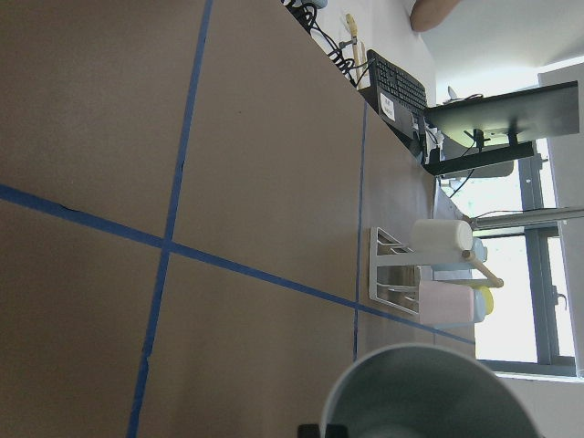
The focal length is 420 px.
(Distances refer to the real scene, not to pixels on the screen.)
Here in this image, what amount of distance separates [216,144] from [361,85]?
0.707 meters

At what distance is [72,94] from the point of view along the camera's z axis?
0.343m

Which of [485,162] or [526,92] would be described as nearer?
[526,92]

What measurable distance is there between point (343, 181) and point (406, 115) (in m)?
0.521

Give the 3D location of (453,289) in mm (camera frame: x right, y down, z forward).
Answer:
(269, 114, 708)

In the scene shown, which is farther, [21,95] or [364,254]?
[364,254]

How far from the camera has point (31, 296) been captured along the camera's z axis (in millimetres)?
301

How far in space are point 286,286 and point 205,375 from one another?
0.163 metres

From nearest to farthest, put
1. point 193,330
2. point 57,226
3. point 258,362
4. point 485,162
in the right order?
point 57,226
point 193,330
point 258,362
point 485,162

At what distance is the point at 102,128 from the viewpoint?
362 millimetres

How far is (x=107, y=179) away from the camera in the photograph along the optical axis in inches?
14.15

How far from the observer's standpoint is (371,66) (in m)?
1.124

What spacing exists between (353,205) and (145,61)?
430 mm

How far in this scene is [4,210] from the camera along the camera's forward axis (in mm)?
293

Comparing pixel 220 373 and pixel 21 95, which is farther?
pixel 220 373

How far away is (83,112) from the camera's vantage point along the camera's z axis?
1.146 ft

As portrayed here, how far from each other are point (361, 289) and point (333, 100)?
325mm

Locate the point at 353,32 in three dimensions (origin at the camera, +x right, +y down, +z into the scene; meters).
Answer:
(0.152, -0.471, 1.056)

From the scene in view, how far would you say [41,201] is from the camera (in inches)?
12.35

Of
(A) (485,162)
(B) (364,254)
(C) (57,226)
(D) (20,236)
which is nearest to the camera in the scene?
(D) (20,236)

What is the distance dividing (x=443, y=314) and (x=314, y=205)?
29.4 cm

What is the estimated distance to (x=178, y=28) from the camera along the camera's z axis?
17.52 inches

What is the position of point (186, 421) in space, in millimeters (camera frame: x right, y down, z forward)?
(-99, 187, 397)
